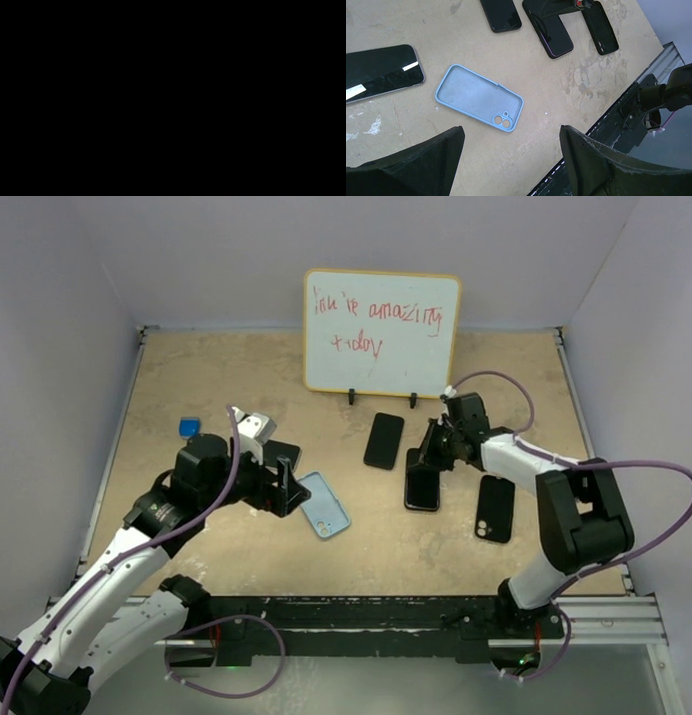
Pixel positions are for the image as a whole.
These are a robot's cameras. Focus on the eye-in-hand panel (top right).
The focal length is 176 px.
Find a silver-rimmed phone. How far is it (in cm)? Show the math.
Location: (380, 71)
Endpoints: (375, 49), (386, 93)
Size in the image = sqrt((386 - 375)^2 + (93 - 49)^2) = 45 px
Physical size ≈ 7.0 cm
Depth = focal length * physical size / size in the image = 176 * 7.0 / 45 = 27.4 cm
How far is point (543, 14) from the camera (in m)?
0.360
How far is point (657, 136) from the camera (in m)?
0.494
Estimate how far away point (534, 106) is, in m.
0.366
